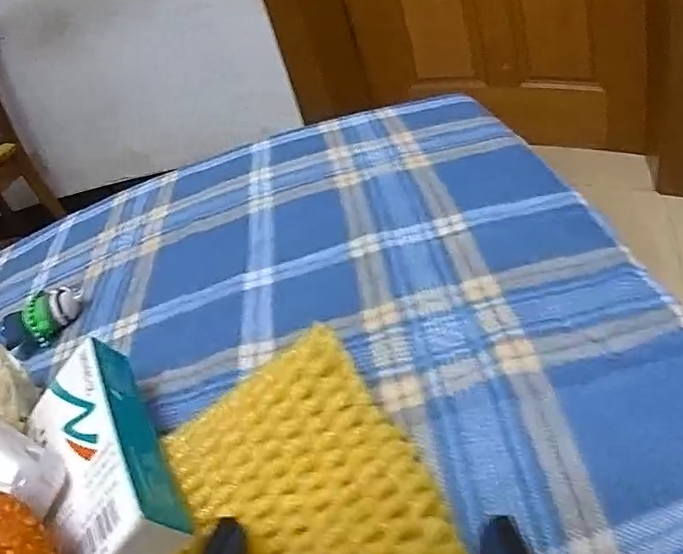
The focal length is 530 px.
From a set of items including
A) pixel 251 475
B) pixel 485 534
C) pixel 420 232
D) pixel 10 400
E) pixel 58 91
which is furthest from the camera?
pixel 58 91

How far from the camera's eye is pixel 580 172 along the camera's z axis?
125.1cm

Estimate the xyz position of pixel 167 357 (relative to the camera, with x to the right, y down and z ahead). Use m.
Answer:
(-0.070, 0.030, 0.202)

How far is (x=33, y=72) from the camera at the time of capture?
1.451 m

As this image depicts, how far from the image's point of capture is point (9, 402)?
0.148 meters

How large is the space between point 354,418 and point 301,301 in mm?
83

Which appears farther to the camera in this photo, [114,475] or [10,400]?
[10,400]

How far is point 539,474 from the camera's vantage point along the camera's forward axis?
0.124 m

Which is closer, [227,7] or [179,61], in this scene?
[227,7]

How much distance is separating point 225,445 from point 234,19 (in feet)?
4.276

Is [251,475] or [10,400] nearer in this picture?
[251,475]

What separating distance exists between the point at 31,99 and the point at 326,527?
74.75 inches

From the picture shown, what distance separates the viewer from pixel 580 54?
1187mm

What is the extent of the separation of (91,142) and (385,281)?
1701 mm

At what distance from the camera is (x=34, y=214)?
1.846 metres

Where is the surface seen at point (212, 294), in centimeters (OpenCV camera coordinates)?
(-5.6, 0.6, 22.8)

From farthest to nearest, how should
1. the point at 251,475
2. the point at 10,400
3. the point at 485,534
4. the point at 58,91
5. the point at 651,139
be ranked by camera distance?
the point at 58,91, the point at 651,139, the point at 10,400, the point at 251,475, the point at 485,534

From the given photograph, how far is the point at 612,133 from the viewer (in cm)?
127.2

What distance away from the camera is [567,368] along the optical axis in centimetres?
14.9

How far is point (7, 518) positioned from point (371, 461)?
93 mm

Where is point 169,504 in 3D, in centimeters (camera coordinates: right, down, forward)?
(-4.4, 5.5, 11.9)

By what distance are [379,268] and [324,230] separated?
0.044 m

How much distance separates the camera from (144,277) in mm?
258
